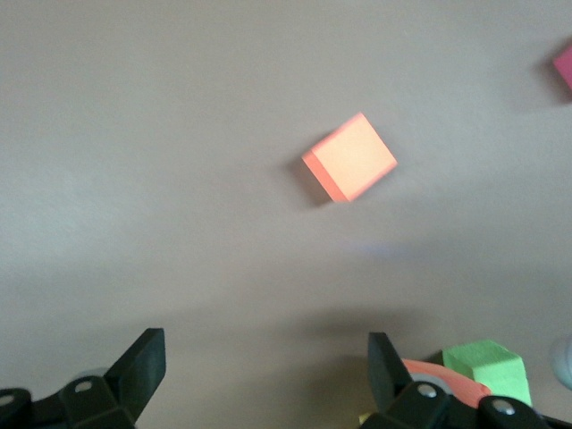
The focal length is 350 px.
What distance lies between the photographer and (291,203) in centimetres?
38.8

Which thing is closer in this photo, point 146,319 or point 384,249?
point 146,319

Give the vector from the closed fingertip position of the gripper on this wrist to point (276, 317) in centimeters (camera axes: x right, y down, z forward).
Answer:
(-0.3, 4.9, 22.5)

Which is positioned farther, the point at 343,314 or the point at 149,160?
the point at 343,314

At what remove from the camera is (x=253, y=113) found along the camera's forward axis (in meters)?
0.38

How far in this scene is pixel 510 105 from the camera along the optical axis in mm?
416

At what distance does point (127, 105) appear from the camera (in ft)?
1.19

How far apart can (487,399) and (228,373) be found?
13.16 inches

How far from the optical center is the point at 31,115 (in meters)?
0.35

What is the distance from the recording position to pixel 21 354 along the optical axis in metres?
0.36

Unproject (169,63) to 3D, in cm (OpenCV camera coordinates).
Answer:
(-12.7, -16.6, 36.7)

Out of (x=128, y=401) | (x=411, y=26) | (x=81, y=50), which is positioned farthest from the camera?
(x=411, y=26)

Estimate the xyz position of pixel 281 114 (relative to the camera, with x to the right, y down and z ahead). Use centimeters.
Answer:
(-0.7, -11.5, 38.3)

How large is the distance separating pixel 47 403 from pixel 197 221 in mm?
278

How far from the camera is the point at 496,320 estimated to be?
1.387 ft

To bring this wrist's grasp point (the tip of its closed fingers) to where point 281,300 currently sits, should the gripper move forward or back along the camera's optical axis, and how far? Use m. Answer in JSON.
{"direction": "forward", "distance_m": 0.225}

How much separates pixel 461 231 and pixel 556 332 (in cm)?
18.4

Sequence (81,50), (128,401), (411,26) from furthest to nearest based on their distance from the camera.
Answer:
(411,26), (81,50), (128,401)

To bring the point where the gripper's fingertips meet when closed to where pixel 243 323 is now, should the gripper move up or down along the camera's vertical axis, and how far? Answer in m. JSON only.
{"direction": "down", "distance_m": 0.054}

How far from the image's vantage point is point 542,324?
43.1cm

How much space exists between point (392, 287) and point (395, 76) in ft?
0.80

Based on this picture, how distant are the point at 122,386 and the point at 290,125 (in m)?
0.32

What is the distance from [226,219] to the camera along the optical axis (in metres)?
0.38

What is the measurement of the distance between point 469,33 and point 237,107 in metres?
0.29

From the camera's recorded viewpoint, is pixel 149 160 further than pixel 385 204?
No

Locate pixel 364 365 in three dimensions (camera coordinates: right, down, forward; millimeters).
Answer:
(88, 173, 404)

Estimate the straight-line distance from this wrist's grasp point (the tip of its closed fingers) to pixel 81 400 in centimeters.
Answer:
8.3
